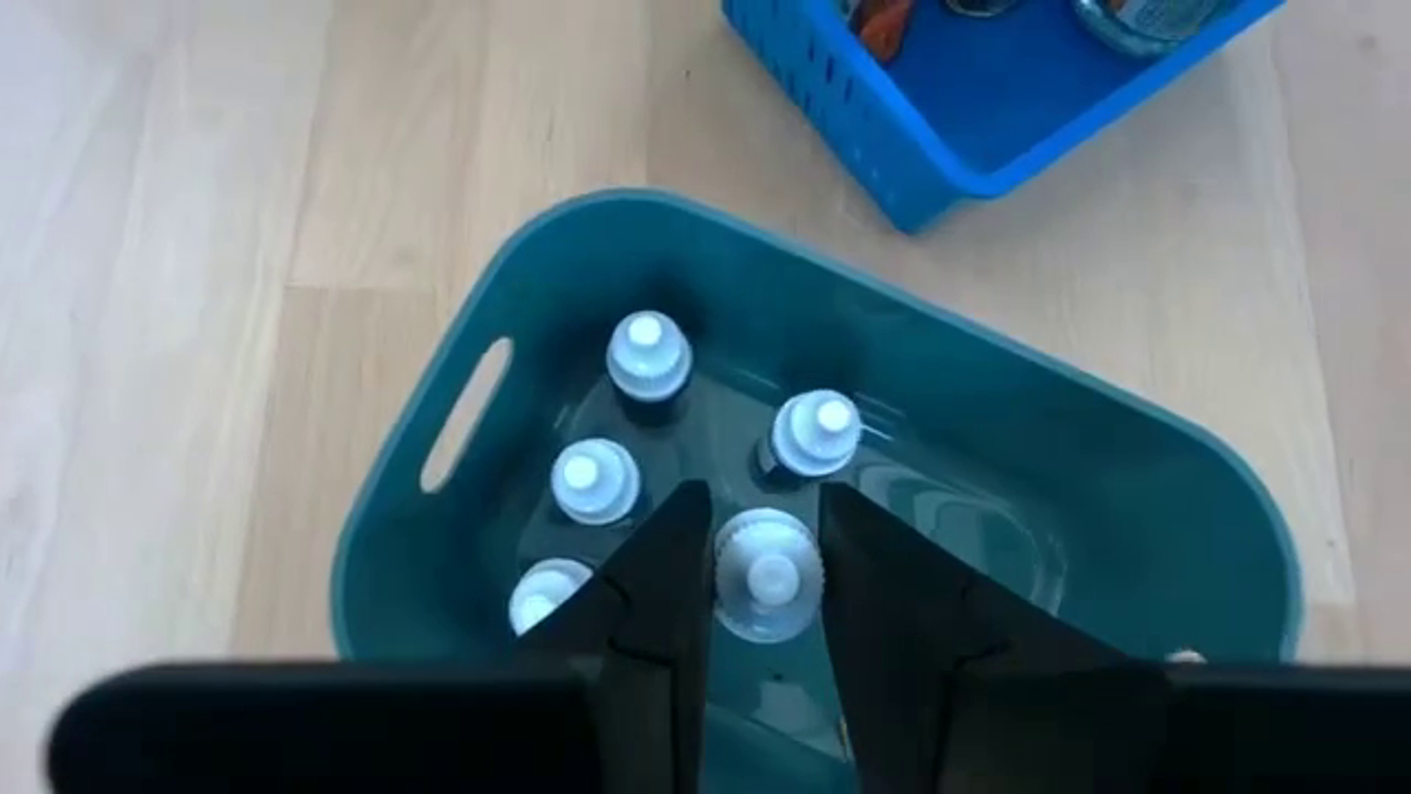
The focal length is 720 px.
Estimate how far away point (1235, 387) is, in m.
0.193
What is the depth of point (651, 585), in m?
0.072
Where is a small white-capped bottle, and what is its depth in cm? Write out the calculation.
Position in the image: (596, 477)
Opposite edges: (552, 481), (640, 481)
Span in the image = 640 - 552 = 88 px
Real span ≈ 1.7 cm
Distance = focal length × real span / span in the image = 720 × 1.7 / 88 = 13.9 cm
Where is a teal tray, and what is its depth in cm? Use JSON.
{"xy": [1065, 484], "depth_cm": 16.0}
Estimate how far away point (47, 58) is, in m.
0.203
